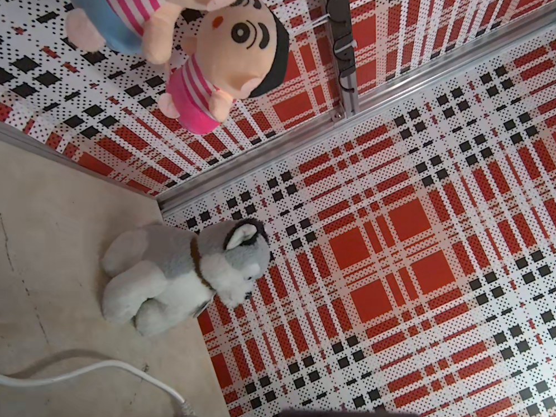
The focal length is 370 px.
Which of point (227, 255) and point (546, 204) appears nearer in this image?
point (227, 255)

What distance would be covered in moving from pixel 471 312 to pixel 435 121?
392 millimetres

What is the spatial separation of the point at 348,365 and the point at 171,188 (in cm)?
52.6

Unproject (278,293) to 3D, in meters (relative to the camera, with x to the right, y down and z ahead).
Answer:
(0.006, 0.175, 0.818)

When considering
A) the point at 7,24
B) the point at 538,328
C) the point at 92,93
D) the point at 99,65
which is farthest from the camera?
the point at 538,328

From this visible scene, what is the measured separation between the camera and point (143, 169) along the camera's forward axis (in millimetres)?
792

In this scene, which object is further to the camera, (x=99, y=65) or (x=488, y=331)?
(x=488, y=331)

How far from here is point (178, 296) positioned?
1.880 ft

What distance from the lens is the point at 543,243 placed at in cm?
69.2

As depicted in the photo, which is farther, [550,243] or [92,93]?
[550,243]

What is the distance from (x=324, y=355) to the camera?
0.765m

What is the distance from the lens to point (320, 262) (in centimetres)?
80.7

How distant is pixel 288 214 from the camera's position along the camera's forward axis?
0.847 metres

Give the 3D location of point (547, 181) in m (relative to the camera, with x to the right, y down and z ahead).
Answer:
(0.561, -0.055, 0.714)

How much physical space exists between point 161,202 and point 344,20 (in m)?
0.555

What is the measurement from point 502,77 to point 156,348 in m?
0.845

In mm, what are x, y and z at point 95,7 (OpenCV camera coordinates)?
(-148, -155, 358)

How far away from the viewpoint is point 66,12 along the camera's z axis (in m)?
0.478

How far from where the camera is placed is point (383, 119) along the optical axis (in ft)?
2.726

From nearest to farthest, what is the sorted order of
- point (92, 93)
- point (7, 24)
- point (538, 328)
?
1. point (7, 24)
2. point (92, 93)
3. point (538, 328)

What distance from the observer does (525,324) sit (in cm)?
67.2

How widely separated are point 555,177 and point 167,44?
75.6 centimetres

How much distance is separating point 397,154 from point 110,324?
614 millimetres
